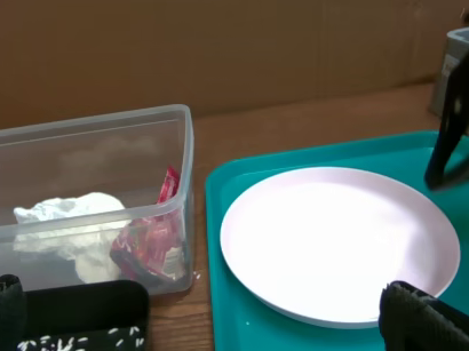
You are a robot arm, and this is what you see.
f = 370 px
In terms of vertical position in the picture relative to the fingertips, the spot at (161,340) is further down.
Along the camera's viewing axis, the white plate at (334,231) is 0.333 m out.
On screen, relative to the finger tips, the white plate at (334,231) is higher.
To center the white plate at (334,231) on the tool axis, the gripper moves 0.116 m right and 0.128 m down.
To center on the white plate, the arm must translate right.
